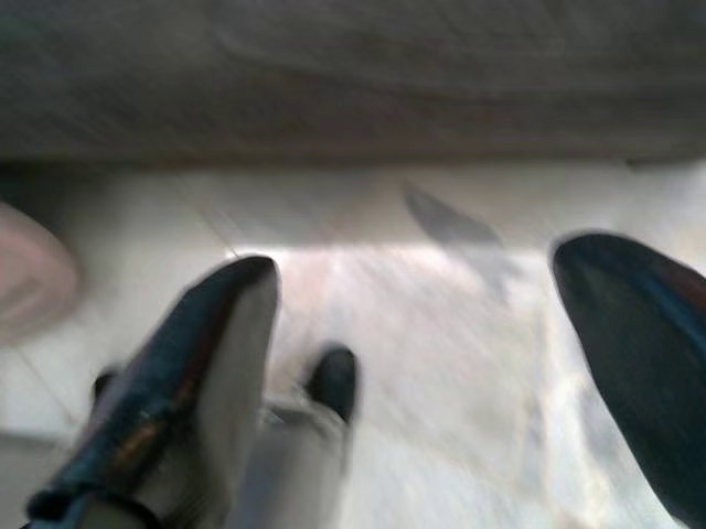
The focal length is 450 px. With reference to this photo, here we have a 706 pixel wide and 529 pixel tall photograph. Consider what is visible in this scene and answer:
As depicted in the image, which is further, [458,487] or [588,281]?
[458,487]

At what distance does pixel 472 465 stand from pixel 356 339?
0.233m

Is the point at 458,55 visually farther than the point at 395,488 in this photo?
No

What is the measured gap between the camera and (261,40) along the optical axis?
302 millimetres

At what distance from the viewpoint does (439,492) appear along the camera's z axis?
598 millimetres

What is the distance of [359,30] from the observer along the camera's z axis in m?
0.298

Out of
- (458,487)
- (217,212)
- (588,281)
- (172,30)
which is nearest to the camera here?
(588,281)

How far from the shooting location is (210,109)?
1.235ft

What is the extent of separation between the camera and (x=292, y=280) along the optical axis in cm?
65.5

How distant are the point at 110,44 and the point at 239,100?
97 millimetres

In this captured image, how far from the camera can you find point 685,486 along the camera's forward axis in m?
0.065

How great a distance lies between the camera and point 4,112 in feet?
1.209

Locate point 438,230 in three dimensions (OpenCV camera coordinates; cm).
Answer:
(12.7, -4.0, 66.5)

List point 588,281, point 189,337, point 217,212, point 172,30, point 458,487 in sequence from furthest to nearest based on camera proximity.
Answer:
point 217,212
point 458,487
point 172,30
point 588,281
point 189,337

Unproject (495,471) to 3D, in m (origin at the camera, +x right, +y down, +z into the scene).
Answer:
(0.193, 0.291, 0.598)

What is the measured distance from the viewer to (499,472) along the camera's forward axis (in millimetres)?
597

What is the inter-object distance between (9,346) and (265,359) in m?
0.699

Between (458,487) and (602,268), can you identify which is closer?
(602,268)

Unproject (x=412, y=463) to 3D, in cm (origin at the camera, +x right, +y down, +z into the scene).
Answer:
(8.0, 28.3, 60.4)

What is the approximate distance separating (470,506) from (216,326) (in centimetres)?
64.3

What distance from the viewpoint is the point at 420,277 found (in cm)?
65.6

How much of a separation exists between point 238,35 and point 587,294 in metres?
0.292

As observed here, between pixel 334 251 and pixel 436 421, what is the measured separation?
283 millimetres
